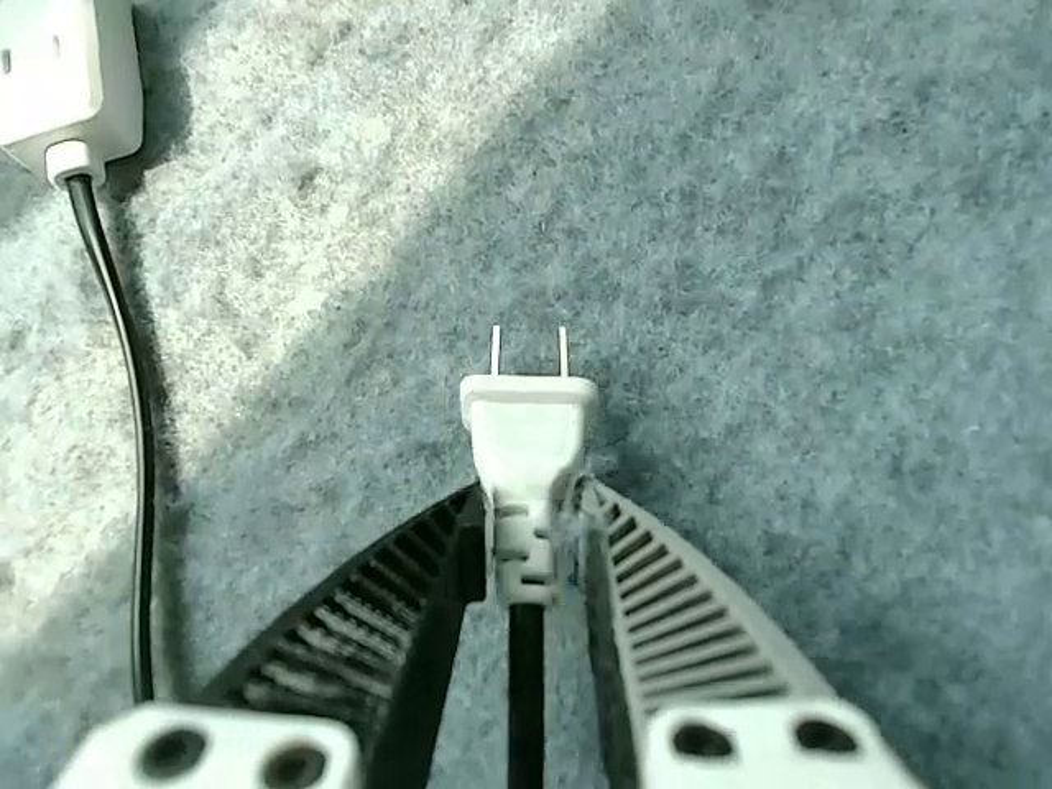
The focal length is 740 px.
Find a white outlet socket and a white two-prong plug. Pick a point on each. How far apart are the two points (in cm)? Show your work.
White outlet socket: pixel (64, 79), depth ≈ 16.9 cm
White two-prong plug: pixel (526, 431), depth ≈ 12.8 cm
Offset across the image ≈ 13.1 cm
Depth offset = 16.9 − 12.8 = 4.1 cm
Distance = √(offset across the image² + depth offset²) = √(13.1² + 4.1²) = 13.7 cm
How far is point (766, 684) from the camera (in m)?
0.080
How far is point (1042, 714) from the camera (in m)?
0.126
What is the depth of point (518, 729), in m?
0.109
